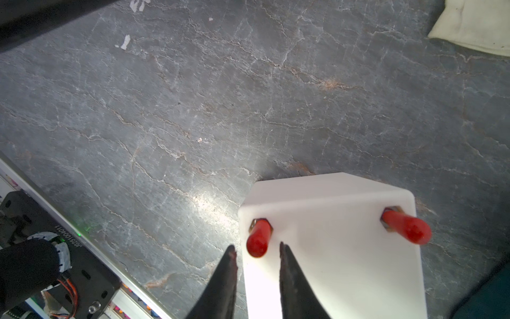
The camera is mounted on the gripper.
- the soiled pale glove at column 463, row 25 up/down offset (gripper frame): 12cm up
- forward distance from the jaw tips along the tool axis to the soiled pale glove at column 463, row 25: 16cm
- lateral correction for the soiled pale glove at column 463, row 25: right
